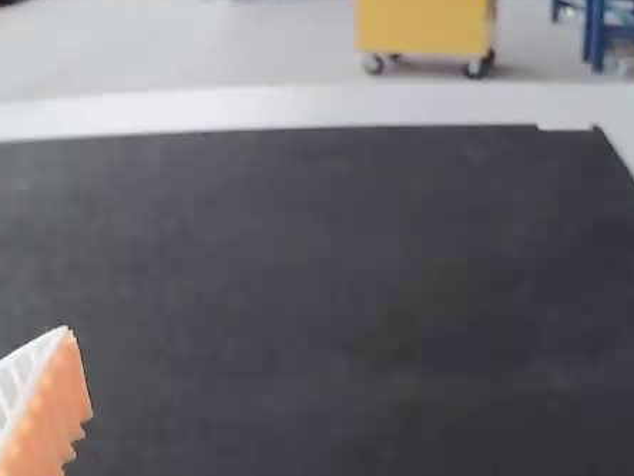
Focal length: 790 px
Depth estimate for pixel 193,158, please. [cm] 84.0
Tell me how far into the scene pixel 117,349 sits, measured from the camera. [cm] 50.8
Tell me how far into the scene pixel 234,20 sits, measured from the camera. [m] 5.142
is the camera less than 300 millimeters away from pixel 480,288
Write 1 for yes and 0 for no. 0
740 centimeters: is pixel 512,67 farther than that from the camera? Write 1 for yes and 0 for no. 0
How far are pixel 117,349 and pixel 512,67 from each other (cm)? 359.3
